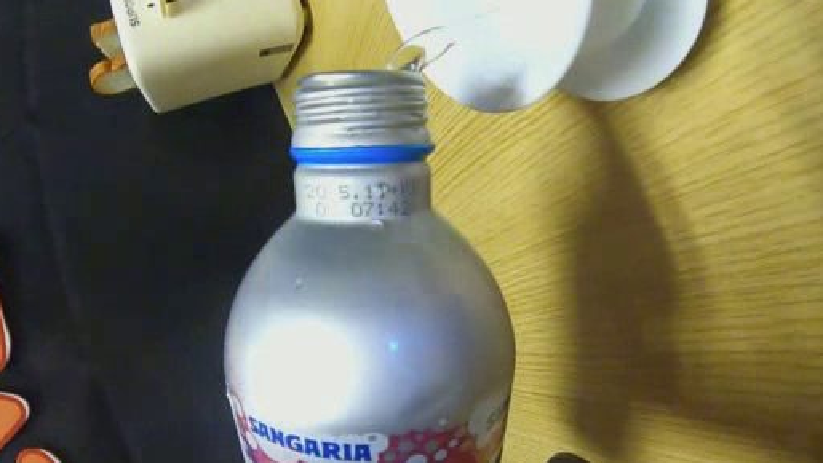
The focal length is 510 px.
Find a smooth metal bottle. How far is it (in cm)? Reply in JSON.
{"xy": [368, 342], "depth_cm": 8.6}
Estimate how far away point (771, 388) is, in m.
0.12
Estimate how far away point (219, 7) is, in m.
0.32
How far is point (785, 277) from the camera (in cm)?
10.6
